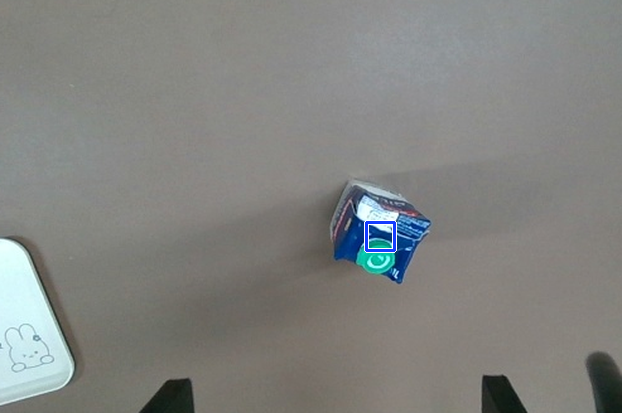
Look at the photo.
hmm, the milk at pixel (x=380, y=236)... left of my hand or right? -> Right
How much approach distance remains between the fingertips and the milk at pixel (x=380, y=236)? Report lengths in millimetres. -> About 278 millimetres
